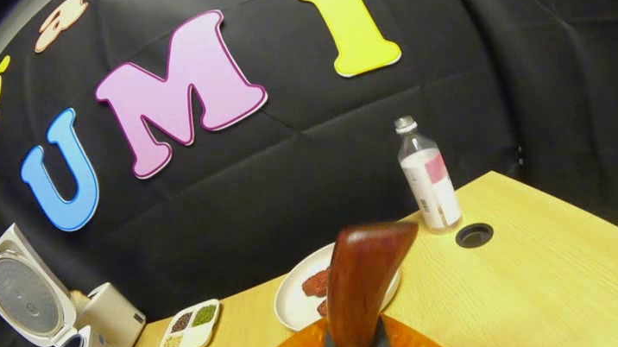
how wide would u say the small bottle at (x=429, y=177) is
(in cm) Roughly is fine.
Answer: It measures about 6 cm.
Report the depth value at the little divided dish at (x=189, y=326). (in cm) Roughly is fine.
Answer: The depth is 43 cm.
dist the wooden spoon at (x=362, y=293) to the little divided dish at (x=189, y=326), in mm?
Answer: I'd say 532 mm.
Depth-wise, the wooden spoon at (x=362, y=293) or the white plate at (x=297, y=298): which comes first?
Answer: The wooden spoon is nearer the lens.
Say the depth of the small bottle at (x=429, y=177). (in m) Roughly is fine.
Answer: 0.36 m.
